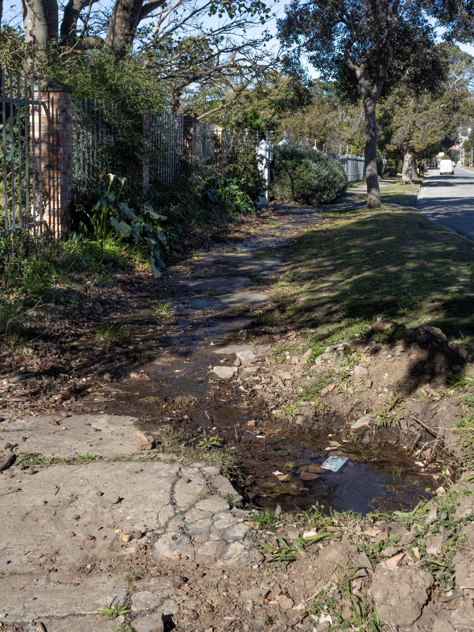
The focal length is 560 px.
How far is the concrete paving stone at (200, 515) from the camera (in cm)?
295.9
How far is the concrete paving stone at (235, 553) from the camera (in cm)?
264.8
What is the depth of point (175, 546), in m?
2.68
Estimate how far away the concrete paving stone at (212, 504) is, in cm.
305.1
